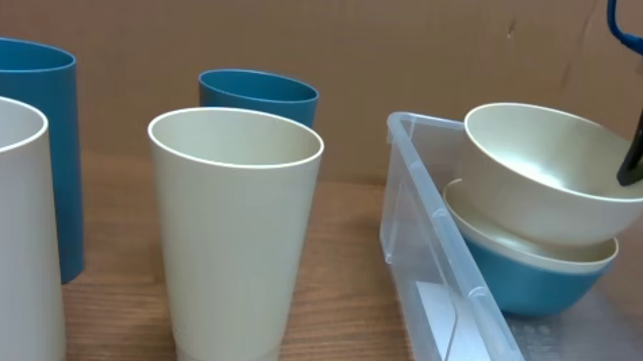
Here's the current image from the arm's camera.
<question>For the white bowl near x=543, y=157, is its width over 20 cm?</question>
<answer>no</answer>
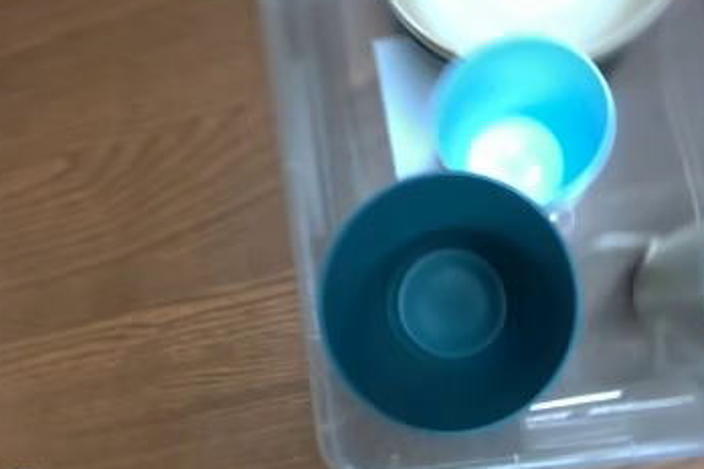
<question>For the blue cup near x=448, y=279, is its width over 18 cm?</question>
<answer>no</answer>
